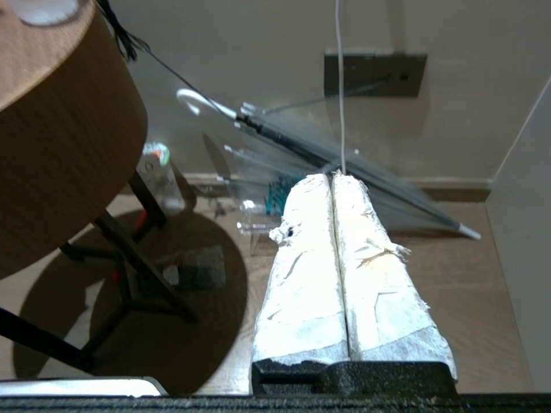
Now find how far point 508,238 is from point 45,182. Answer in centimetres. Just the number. 81.1
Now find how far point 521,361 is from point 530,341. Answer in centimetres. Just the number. 4.7
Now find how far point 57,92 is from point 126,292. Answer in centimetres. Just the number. 57.2
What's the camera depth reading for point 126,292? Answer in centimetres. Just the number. 81.9
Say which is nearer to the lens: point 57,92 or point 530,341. point 57,92
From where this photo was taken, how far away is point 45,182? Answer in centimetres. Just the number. 36.1
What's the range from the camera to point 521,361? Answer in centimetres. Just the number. 66.2
